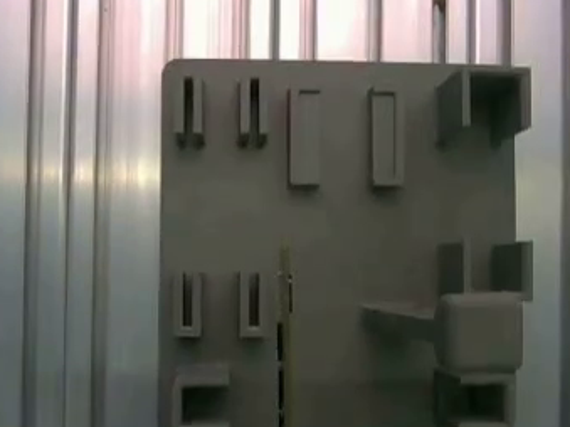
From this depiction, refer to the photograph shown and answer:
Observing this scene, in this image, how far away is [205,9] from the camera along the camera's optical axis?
404 millimetres

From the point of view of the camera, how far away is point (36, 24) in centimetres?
39.5

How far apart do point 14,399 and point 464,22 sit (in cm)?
34.7

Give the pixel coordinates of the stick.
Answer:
(283, 367)

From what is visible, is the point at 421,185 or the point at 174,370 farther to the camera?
the point at 421,185

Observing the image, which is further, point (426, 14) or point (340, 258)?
point (426, 14)

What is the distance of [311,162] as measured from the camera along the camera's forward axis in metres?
0.381

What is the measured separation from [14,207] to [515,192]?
29.5 cm

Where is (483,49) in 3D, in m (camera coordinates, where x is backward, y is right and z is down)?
(-0.418, 0.119, -0.098)

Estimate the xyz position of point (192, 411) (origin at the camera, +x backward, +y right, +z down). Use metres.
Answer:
(-0.346, -0.049, 0.105)

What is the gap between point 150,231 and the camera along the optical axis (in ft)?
1.261

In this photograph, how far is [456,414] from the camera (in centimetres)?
36.4

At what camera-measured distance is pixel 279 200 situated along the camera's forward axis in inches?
15.20

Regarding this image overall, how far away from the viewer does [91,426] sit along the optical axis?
0.369 metres

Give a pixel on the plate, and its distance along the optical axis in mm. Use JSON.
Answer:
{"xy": [338, 232], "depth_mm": 387}

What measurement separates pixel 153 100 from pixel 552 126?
9.41 inches

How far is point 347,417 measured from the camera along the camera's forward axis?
37.8cm

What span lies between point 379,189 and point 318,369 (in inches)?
4.30
